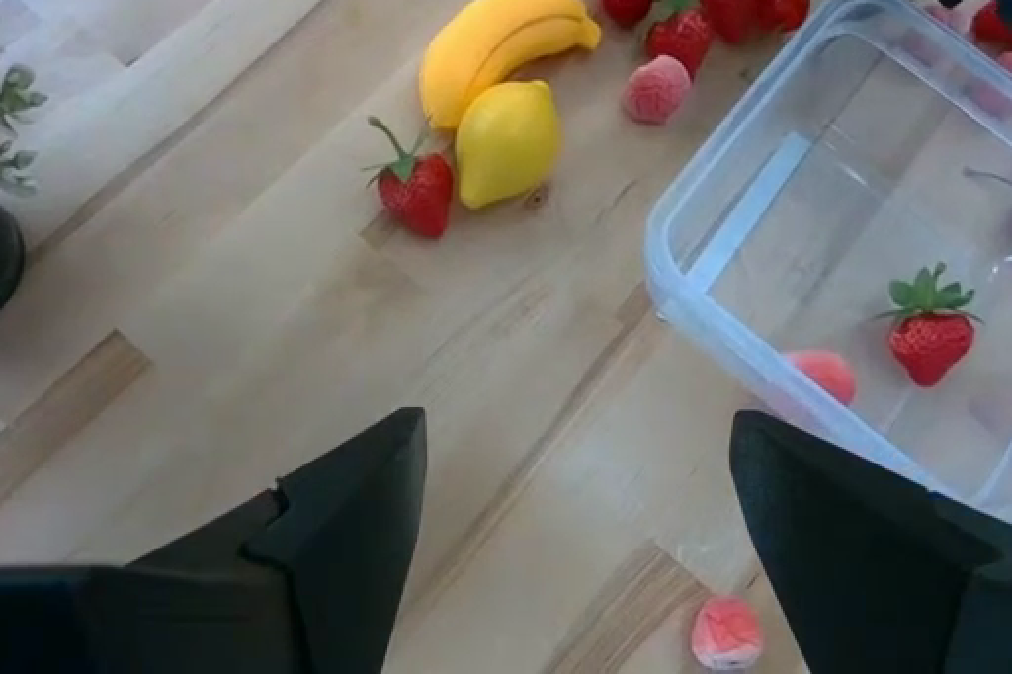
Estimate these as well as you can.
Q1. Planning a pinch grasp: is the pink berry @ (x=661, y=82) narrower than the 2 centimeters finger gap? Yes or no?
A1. No

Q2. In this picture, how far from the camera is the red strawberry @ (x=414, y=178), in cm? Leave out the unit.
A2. 26.6

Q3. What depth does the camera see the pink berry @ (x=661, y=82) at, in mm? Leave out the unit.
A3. 293

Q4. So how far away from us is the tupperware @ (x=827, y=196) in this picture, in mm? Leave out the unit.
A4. 314

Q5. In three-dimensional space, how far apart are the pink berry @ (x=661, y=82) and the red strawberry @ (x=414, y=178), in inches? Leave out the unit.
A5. 4.8

